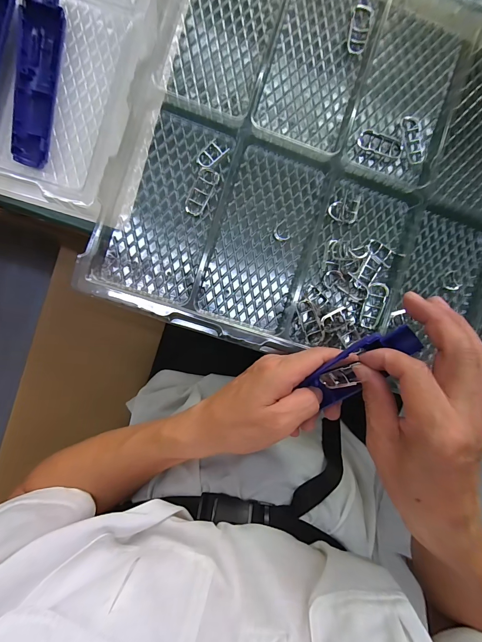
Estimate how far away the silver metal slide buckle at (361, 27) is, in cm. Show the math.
Endpoints: (366, 0), (352, 55)
Actual size ≈ 6.3 cm
Size in pixels = sqrt((366 - 352)^2 + (55 - 0)^2) = 57 px
Focal length ≈ 310 px
Distance = focal length * actual size / size in pixels = 310 * 6.3 / 57 = 34.3 cm
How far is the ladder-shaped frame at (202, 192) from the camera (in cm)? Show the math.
Endpoints: (212, 170), (190, 215)
Actual size ≈ 5.4 cm
Size in pixels = sqrt((212 - 190)^2 + (215 - 170)^2) = 50 px
Distance = focal length * actual size / size in pixels = 310 * 5.4 / 50 = 33.5 cm
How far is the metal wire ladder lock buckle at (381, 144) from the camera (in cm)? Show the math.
Endpoints: (357, 138), (400, 155)
Actual size ≈ 5.1 cm
Size in pixels = sqrt((400 - 357)^2 + (155 - 138)^2) = 46 px
Distance = focal length * actual size / size in pixels = 310 * 5.1 / 46 = 34.4 cm
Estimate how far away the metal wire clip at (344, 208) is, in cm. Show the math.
Endpoints: (327, 208), (359, 208)
Actual size ≈ 3.6 cm
Size in pixels = 359 - 327 = 32 px
Distance = focal length * actual size / size in pixels = 310 * 3.6 / 32 = 34.9 cm
